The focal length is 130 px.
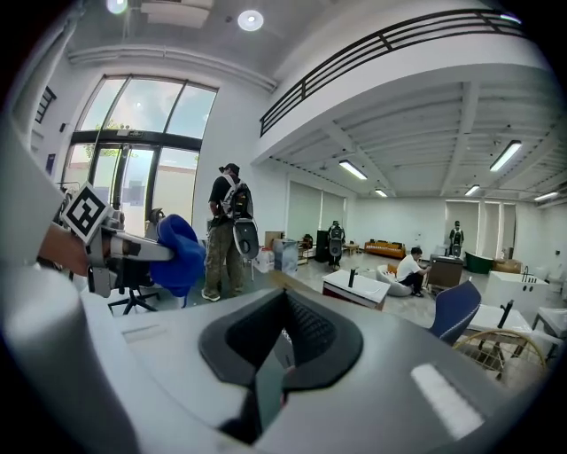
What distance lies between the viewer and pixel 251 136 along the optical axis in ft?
9.522

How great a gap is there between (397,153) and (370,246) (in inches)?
164.02

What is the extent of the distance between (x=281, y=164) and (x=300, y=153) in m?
0.759

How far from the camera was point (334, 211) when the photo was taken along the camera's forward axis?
5.387 m

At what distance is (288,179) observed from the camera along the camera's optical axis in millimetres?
3695

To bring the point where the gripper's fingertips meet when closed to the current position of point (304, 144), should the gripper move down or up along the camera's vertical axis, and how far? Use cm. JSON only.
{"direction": "up", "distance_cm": 167.8}

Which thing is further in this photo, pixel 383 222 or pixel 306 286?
pixel 383 222

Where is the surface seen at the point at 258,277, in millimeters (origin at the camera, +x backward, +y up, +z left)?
(-2340, -972, 511)

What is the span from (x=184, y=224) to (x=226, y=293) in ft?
6.046

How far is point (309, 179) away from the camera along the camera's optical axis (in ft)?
13.748

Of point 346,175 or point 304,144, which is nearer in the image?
point 304,144

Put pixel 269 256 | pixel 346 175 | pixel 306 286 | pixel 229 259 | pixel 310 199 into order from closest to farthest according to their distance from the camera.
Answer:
pixel 229 259
pixel 306 286
pixel 269 256
pixel 346 175
pixel 310 199

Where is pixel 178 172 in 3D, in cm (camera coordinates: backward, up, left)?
(-242.5, 117.2, 242.5)

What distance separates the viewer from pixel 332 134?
5.766 feet

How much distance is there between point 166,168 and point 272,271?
3.291 metres

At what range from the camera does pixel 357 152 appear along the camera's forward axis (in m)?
2.192

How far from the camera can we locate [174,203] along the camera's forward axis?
2.423 m

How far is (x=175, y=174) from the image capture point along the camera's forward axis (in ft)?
7.850

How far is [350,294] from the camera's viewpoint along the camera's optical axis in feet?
3.475

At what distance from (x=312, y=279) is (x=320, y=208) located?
2.737m

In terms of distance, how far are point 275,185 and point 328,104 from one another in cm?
242.2

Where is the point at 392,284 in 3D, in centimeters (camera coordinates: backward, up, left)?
(-207.9, -117.0, -207.2)

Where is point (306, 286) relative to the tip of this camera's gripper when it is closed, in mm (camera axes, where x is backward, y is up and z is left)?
(-2167, -1078, -387)

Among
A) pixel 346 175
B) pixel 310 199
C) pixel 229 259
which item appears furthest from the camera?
pixel 310 199

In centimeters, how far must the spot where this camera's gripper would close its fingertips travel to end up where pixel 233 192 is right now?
141.5

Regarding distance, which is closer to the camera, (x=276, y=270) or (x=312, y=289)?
(x=312, y=289)

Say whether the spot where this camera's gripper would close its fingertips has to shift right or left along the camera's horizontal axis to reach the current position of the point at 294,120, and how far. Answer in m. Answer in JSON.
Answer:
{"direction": "right", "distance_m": 0.134}
